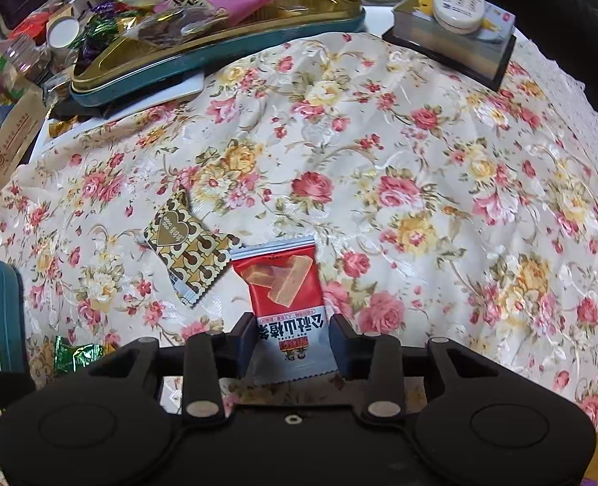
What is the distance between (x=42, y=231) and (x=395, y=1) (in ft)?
1.533

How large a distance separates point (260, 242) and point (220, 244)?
0.024 metres

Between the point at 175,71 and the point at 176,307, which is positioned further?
the point at 175,71

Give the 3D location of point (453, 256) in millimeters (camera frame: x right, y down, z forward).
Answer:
(91, 8, 166)

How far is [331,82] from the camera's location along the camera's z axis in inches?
9.05

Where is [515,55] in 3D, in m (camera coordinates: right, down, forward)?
(0.245, -0.213, 0.237)

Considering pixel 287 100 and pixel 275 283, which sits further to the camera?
pixel 287 100

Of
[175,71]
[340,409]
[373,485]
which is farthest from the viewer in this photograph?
[175,71]

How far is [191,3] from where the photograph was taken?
8.26 inches

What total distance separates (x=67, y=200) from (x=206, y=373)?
0.868 ft

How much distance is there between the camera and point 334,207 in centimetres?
19.5

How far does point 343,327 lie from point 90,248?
0.209 metres

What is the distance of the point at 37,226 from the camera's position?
0.740 feet

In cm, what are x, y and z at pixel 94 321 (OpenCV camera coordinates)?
(-15.1, 5.7, 18.7)

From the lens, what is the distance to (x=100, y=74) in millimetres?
199

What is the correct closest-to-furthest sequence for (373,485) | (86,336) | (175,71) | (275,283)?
(373,485)
(275,283)
(86,336)
(175,71)

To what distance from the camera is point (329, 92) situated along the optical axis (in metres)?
0.226

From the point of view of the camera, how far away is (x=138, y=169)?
0.225m

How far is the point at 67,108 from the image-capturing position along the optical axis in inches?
9.83

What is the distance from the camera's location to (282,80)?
0.224 meters

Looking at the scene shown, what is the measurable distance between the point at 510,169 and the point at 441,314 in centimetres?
12.8

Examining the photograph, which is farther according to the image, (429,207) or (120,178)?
(120,178)

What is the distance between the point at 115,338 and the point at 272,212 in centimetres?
14.1
